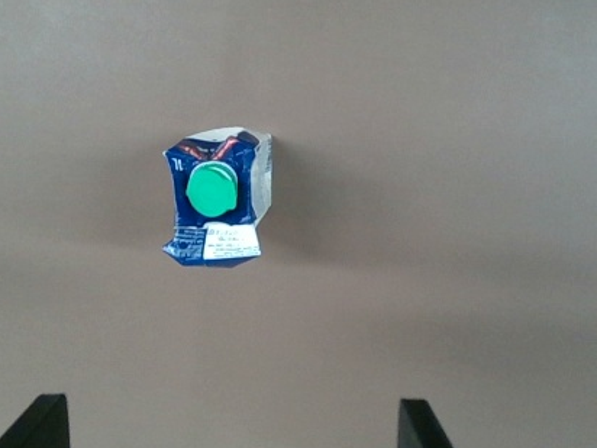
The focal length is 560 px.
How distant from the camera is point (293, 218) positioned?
553 mm

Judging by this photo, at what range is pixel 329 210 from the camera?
1.811ft

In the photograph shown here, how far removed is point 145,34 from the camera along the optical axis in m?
0.52

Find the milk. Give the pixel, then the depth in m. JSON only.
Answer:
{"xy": [218, 197], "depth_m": 0.346}

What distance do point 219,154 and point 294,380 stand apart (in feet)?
1.02

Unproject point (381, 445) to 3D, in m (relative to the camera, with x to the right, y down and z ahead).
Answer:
(0.088, 0.236, 0.607)

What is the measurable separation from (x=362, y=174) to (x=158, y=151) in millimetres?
199

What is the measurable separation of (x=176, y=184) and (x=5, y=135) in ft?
0.93

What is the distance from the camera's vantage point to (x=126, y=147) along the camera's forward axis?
0.54 meters

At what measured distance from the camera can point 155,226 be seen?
555 millimetres

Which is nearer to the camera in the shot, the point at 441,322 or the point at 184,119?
the point at 184,119

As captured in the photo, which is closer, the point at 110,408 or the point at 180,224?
the point at 180,224

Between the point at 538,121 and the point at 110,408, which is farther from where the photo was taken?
the point at 110,408

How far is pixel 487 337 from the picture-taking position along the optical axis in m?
0.58

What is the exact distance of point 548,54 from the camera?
52.0 cm

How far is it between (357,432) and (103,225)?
1.123 ft

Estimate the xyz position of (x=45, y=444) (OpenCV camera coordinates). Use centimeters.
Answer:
(-6.2, 5.4, 13.5)

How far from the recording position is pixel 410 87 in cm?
52.6
